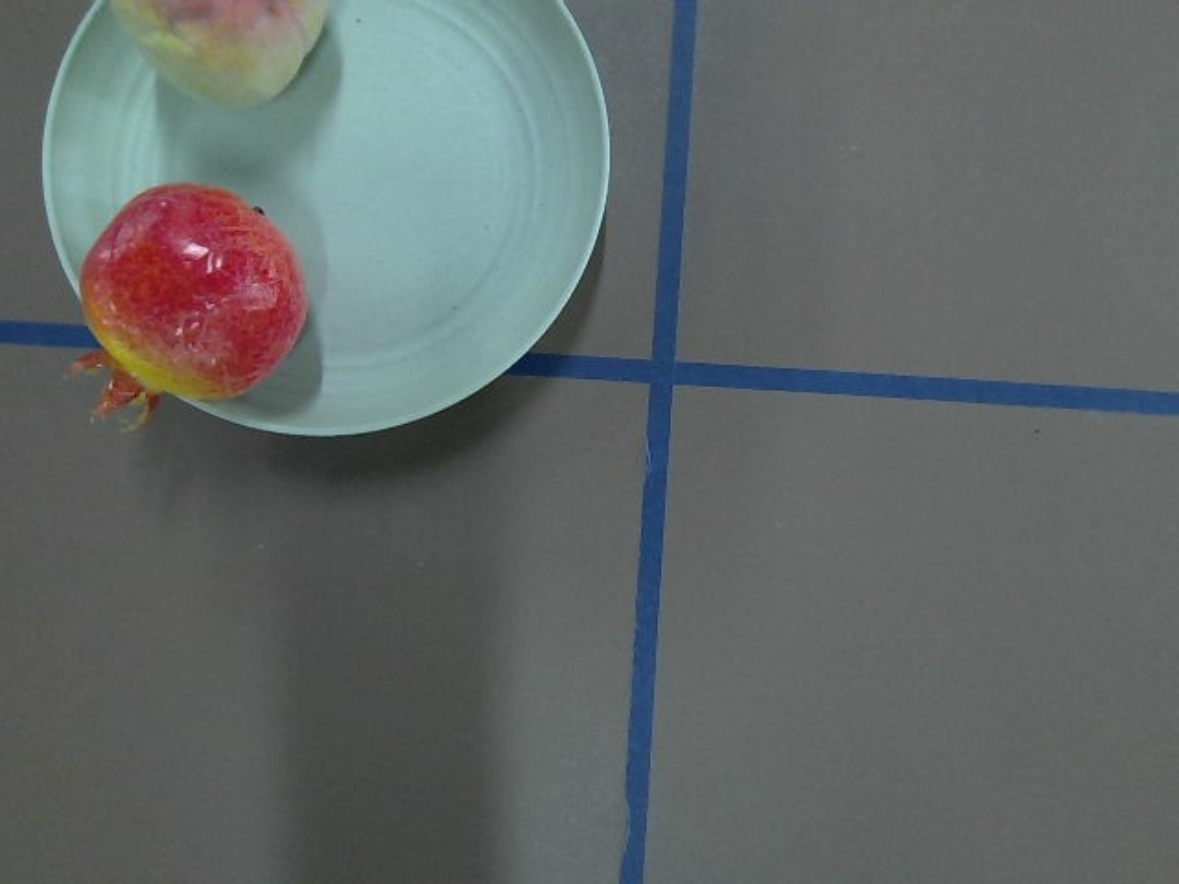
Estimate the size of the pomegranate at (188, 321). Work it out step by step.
Actual size ≈ 7.7 cm
Opposite edges: (153, 187), (209, 398)
Apparent size = √((209 - 153)² + (398 - 187)²) = 218 px
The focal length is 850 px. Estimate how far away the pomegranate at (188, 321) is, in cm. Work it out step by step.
Distance = focal length · actual size / apparent size = 850 · 7.7 / 218 = 30.0 cm
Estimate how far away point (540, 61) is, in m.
0.36
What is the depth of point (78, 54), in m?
0.35
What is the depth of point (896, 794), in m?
0.37
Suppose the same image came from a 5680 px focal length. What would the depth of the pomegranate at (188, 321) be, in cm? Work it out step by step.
Distance = focal length · actual size / apparent size = 5680 · 7.7 / 218 = 200.6 cm
